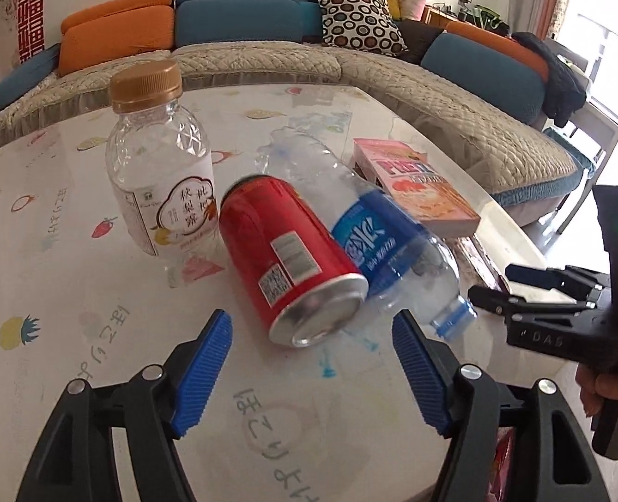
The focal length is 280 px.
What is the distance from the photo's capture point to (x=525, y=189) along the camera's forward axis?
0.656 metres

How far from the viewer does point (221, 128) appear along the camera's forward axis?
370 mm

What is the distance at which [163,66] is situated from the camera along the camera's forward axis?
107 millimetres

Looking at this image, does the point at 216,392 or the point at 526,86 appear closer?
the point at 216,392

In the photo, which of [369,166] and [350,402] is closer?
[350,402]

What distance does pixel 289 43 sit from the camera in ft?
4.034

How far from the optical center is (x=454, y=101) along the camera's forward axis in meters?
0.750

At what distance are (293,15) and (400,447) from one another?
6.249ft

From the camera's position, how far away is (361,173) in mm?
326

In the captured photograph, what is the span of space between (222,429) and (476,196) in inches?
15.39

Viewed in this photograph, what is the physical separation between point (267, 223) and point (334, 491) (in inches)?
6.40

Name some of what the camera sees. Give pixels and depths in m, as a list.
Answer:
- red can [286, 255]: 0.147 m
- gold cap [146, 88]: 0.102 m
- white table [80, 309]: 0.165 m
- crushed blue-label bottle [385, 250]: 0.169 m
- sectional sofa [449, 93]: 0.858 m

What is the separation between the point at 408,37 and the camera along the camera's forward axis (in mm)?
1361

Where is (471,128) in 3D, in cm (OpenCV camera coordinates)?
(43.7, -33.0, 62.6)

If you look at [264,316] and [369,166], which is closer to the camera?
[264,316]

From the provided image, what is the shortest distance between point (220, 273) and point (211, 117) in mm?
307

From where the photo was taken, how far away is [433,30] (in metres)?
1.259

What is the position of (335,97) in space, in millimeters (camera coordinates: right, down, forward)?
(54, -316, 525)
